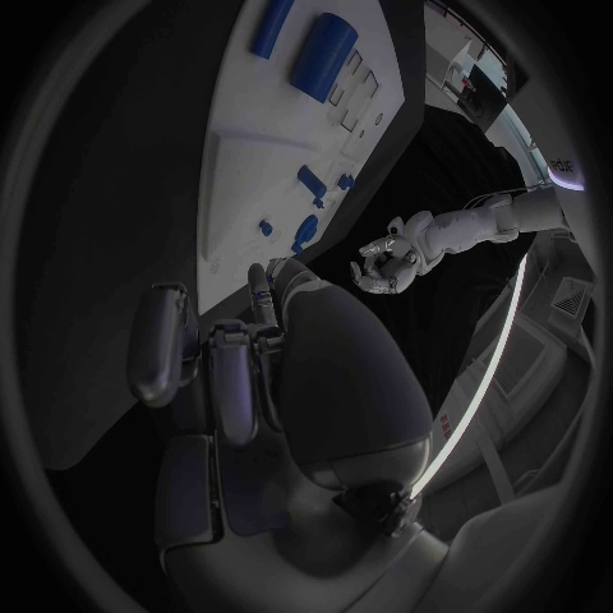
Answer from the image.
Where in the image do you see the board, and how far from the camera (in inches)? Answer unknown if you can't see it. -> (256, 167), 5.2 inches
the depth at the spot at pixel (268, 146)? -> 4.9 inches
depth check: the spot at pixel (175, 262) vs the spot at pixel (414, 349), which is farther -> The spot at pixel (414, 349)
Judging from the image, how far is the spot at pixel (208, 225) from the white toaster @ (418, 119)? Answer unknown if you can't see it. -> unknown
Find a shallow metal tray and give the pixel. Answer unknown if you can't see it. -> unknown
